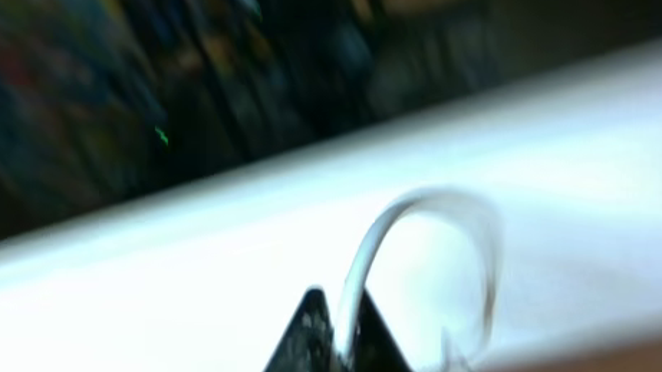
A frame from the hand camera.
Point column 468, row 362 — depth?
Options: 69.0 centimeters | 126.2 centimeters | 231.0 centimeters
69.0 centimeters
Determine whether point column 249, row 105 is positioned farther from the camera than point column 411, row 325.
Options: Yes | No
Yes
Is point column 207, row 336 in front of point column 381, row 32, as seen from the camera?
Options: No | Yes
Yes
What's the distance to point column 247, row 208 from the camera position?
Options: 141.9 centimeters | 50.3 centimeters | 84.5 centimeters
50.3 centimeters
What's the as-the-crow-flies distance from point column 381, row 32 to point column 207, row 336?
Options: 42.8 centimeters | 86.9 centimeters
86.9 centimeters
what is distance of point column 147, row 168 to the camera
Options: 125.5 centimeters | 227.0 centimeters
125.5 centimeters
